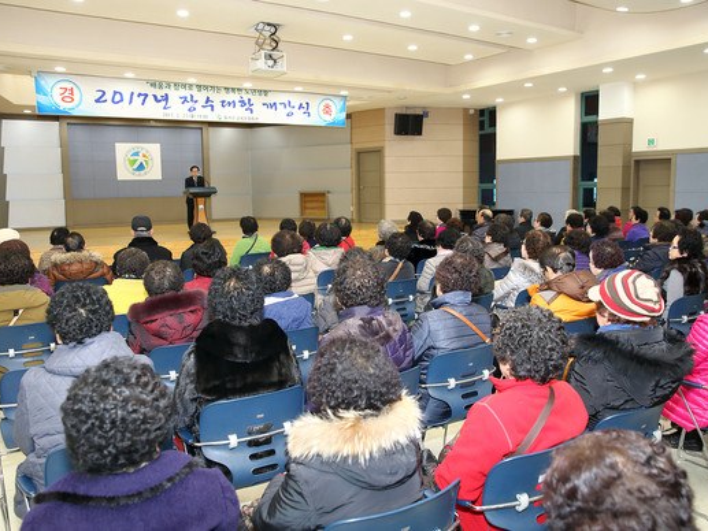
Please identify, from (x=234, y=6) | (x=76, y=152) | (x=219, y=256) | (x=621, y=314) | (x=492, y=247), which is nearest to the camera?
(x=621, y=314)

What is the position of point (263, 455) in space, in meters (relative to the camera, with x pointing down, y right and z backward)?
(0.83, -0.40, -2.43)

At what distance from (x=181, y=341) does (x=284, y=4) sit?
5.94m

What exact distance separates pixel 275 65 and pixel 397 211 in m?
7.51

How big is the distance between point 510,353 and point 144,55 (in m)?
8.83

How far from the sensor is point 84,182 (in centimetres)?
1439

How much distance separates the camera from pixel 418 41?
9850 millimetres

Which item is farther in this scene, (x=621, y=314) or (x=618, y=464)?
(x=621, y=314)

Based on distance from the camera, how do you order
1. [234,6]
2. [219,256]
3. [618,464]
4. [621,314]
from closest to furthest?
[618,464] < [621,314] < [219,256] < [234,6]

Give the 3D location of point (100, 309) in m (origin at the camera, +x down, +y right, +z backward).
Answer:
(0.18, -1.03, -2.28)

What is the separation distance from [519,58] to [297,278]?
823 cm

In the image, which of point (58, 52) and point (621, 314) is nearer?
point (621, 314)

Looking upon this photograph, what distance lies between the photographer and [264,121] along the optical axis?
10112 mm

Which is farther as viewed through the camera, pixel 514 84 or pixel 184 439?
pixel 514 84

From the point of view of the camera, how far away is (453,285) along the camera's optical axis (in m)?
2.96

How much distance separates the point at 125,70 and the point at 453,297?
842 centimetres

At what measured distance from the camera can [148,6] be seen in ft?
24.9

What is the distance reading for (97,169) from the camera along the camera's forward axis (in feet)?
47.7

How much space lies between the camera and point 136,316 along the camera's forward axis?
3191 mm

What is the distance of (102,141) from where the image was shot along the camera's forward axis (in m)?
14.5

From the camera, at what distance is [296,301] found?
135 inches

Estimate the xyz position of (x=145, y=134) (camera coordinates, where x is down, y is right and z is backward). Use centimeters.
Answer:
(-353, -562, -1505)

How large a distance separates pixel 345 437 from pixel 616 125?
12007 millimetres
